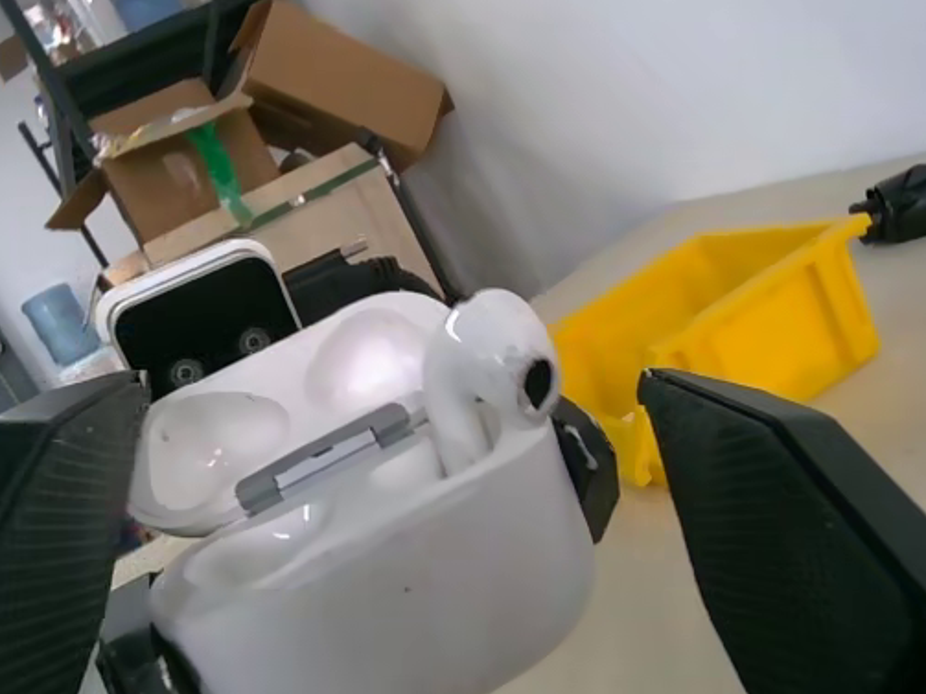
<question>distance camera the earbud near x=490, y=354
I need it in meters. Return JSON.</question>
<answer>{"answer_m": 0.086}</answer>
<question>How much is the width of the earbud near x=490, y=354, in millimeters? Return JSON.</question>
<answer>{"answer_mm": 18}</answer>
